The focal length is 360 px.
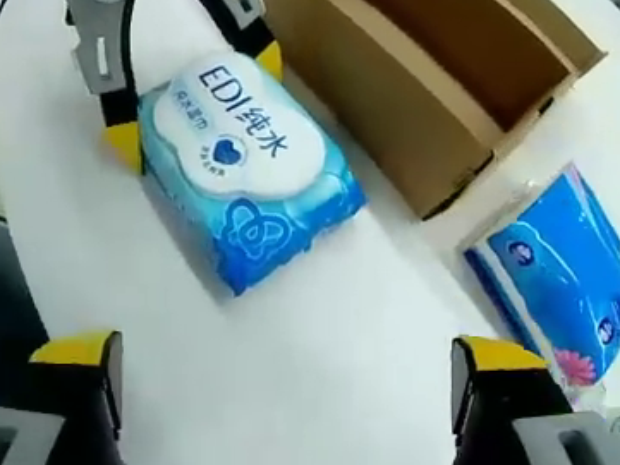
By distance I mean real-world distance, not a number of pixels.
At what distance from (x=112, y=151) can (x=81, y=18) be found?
0.381ft

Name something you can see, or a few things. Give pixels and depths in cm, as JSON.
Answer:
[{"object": "table", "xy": [387, 344], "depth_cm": 21.9}, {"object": "box", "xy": [430, 60], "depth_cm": 30.8}]

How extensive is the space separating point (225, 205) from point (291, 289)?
7.5 centimetres

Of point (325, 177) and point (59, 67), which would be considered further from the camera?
point (59, 67)

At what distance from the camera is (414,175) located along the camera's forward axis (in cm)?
22.7

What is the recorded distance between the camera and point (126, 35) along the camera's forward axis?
0.16 meters

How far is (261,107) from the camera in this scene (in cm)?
19.0

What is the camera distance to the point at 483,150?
168mm

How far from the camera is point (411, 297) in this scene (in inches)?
9.11

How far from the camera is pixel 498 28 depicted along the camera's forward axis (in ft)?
0.80

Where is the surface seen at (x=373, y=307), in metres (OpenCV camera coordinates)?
(0.041, 0.049, 0.226)

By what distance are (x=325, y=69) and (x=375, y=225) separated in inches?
4.56

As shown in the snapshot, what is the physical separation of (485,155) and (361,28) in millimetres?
98

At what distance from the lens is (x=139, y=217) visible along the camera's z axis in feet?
0.73

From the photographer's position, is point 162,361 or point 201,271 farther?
point 201,271

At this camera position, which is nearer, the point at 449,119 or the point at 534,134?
the point at 449,119

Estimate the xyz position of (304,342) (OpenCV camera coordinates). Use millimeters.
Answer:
(-2, 67, 213)

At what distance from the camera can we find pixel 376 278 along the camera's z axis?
0.23m
